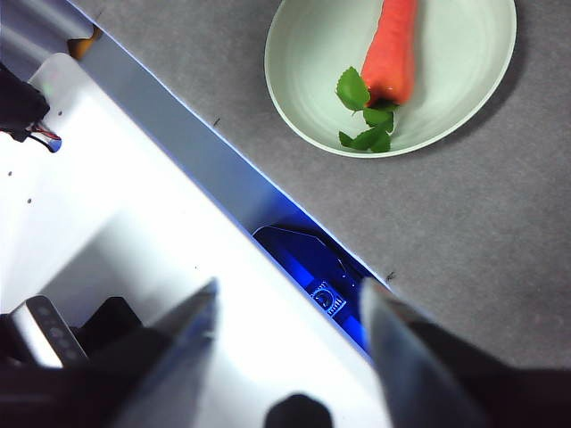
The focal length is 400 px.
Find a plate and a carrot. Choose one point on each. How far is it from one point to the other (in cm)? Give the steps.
Plate: at (465, 37), depth ≈ 32.5 cm
Carrot: at (387, 73), depth ≈ 30.3 cm
Offset across the image ≈ 7.7 cm
Depth offset = 32.5 − 30.3 = 2.2 cm
Straight-line distance = √(offset across the image² + depth offset²) = √(7.7² + 2.2²) = 8.0 cm
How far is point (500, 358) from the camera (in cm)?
28.2
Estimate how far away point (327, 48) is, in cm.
36.6
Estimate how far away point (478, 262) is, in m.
0.297
